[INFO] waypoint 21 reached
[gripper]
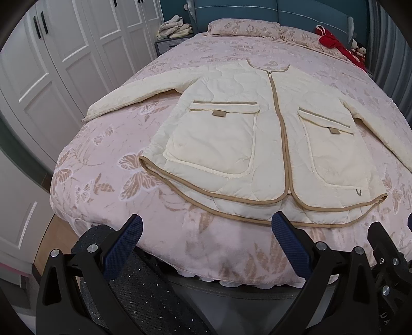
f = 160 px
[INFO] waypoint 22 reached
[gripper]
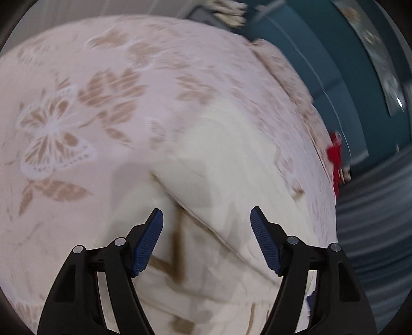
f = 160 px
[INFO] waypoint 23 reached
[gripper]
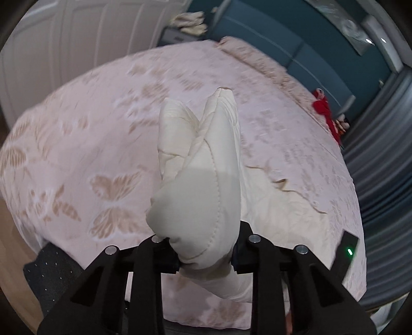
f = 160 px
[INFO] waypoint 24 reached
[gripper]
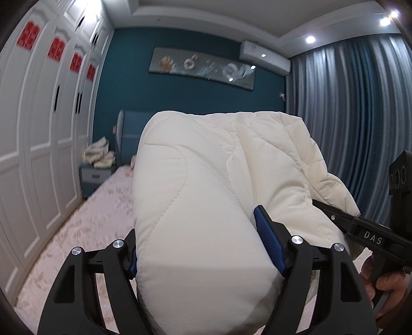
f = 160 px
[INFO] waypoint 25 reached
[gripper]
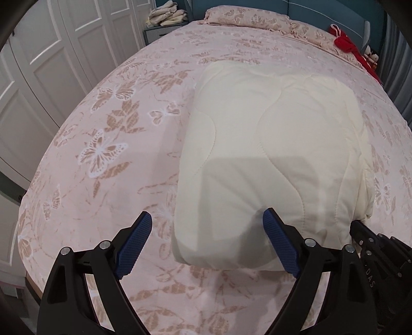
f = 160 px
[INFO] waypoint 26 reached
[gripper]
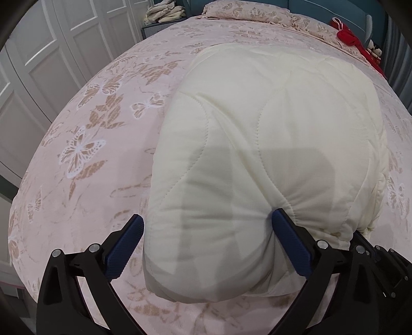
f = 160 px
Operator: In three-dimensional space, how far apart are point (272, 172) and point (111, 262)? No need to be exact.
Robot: 4 in
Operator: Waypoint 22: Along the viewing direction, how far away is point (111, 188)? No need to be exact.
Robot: 5 in
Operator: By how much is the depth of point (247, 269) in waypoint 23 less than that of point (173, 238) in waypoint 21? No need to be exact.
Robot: 6 in
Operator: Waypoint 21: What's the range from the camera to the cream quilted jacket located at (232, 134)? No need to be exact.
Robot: 11 in
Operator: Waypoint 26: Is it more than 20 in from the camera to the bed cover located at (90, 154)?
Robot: nope
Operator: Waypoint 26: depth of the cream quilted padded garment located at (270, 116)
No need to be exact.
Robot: 4 in
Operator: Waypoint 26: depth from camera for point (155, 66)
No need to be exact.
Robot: 13 in
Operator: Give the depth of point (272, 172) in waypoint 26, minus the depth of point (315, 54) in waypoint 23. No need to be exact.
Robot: -39 in
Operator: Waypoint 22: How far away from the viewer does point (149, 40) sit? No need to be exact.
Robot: 9 in
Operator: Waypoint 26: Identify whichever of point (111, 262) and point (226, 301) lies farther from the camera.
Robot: point (226, 301)
